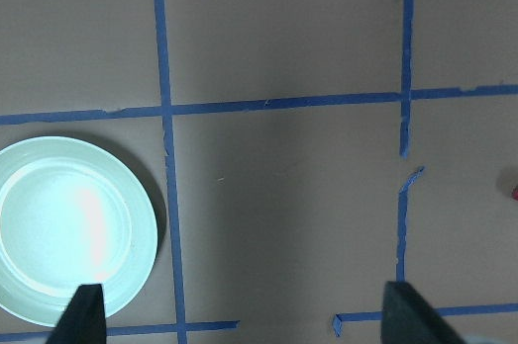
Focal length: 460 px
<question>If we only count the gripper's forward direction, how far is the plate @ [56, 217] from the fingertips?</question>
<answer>About 31.1 centimetres, forward only.</answer>
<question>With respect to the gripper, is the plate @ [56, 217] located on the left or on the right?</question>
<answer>It's left for the plate @ [56, 217].</answer>
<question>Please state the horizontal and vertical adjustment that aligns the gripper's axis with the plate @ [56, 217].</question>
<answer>It's 17.6 centimetres to the left and 6.2 centimetres down in the gripper's frame.</answer>
